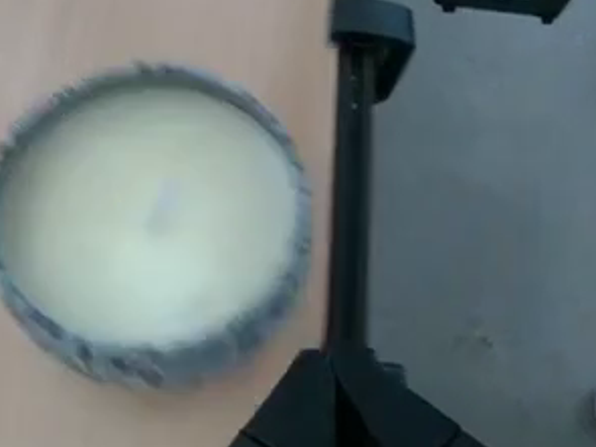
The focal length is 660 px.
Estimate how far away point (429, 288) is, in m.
1.200
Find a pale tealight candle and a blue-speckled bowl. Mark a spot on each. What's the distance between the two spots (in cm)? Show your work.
Pale tealight candle: pixel (148, 197), depth ≈ 13.0 cm
Blue-speckled bowl: pixel (176, 365), depth ≈ 11.8 cm
Offset in the image plane ≈ 3.2 cm
Depth offset = 13.0 − 11.8 = 1.2 cm
Straight-line distance = √(offset in the image plane² + depth offset²) = √(3.2² + 1.2²) = 3.4 cm
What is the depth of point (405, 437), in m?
0.073
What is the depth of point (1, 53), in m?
0.172
